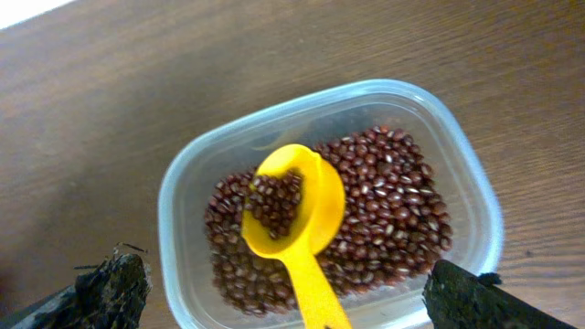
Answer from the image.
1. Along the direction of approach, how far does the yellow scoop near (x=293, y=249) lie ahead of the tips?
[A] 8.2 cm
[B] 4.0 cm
B
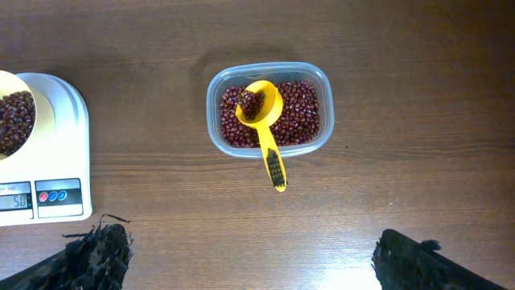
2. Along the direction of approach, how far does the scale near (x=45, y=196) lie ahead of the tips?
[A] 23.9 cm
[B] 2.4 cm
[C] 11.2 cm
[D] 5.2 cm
A
